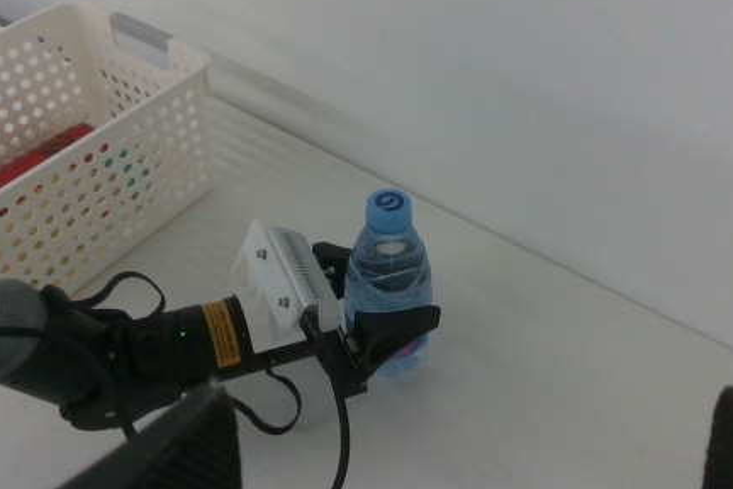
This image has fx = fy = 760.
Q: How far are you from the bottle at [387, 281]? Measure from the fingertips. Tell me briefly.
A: The Euclidean distance from the gripper fingertips to the bottle at [387, 281] is 42.0 centimeters.
